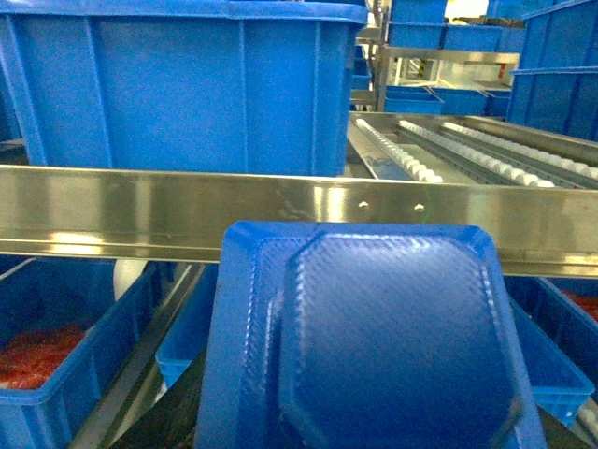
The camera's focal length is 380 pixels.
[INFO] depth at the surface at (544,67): 1022 mm
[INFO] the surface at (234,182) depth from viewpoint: 337 mm
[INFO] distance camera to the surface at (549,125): 994 mm
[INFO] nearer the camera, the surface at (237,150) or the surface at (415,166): the surface at (237,150)
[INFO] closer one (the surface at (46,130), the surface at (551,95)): the surface at (46,130)
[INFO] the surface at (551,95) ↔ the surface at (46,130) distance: 1118 mm
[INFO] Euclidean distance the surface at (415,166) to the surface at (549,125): 639 mm
